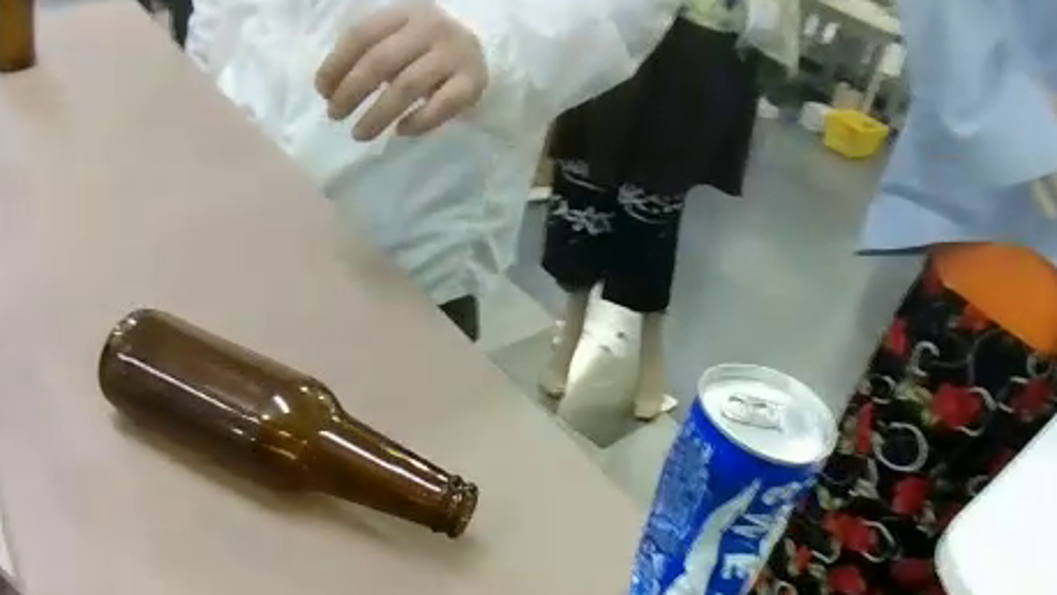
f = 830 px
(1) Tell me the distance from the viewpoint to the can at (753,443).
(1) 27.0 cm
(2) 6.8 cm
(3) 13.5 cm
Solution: 1
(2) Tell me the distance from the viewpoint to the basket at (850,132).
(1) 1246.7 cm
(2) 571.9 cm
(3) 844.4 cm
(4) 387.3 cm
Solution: 4
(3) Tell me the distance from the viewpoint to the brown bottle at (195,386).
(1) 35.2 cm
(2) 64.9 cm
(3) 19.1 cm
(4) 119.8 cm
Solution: 1
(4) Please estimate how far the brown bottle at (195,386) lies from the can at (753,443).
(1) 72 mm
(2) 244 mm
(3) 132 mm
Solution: 2
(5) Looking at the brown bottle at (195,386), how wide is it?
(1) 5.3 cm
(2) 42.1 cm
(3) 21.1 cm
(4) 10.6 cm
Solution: 1
